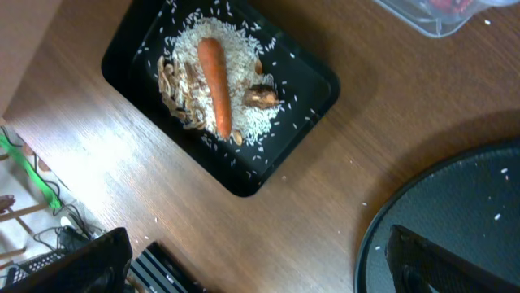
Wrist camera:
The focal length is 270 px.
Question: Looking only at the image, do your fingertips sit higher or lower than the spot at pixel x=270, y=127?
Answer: lower

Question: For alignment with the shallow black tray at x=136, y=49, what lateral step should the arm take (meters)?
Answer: 0.178 meters left

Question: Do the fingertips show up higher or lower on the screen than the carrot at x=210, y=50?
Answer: lower

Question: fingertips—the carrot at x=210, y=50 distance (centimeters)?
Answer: 27.6 centimeters

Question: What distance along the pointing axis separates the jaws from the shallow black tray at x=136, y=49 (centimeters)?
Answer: 32.4 centimeters

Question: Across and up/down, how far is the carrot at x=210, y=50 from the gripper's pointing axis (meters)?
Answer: 0.062 meters left, 0.038 meters up

